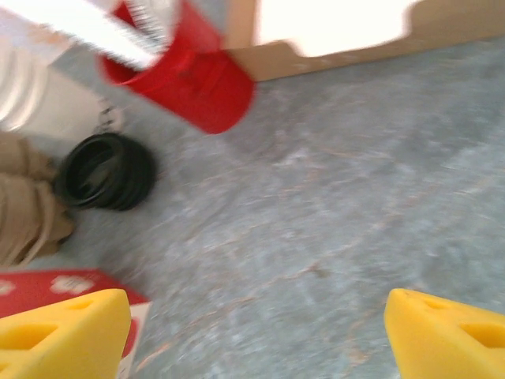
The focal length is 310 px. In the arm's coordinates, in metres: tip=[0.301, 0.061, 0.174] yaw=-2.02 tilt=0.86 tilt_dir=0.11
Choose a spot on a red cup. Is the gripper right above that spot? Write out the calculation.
Red cup: at (189, 71)
Going straight down, the gripper lands at: (370, 281)
Offset right in the image ≈ -0.103 m
Offset up in the image ≈ 0.158 m
Image right, in the arm's axes = (cos(yaw), sin(yaw)) = (cos(-2.02), sin(-2.02)) = (-0.434, -0.901)
Image up, in the arm's axes = (-sin(yaw), cos(yaw)) = (0.901, -0.434)
Move = offset right × image right + offset up × image up = -0.103 × (-0.434, -0.901) + 0.158 × (0.901, -0.434) = (0.187, 0.024) m
New position = tip + move = (0.301, 0.061) + (0.187, 0.024) = (0.488, 0.085) m
Distance to move = √(0.187² + 0.024²) = 0.189 m
Lined up (within 0.02 m)? 0.189 ≥ 0.02, so no
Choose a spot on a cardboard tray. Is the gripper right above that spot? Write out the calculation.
Cardboard tray: at (331, 47)
Going straight down, the gripper lands at: (370, 281)
Offset right in the image ≈ -0.012 m
Offset up in the image ≈ 0.195 m
Image right, in the arm's axes = (cos(yaw), sin(yaw)) = (cos(-2.02), sin(-2.02)) = (-0.434, -0.901)
Image up, in the arm's axes = (-sin(yaw), cos(yaw)) = (0.901, -0.434)
Move = offset right × image right + offset up × image up = -0.012 × (-0.434, -0.901) + 0.195 × (0.901, -0.434) = (0.181, -0.074) m
New position = tip + move = (0.301, 0.061) + (0.181, -0.074) = (0.482, -0.013) m
Distance to move = √(0.181² + (-0.074)²) = 0.196 m
Lined up (within 0.02 m)? 0.196 ≥ 0.02, so no
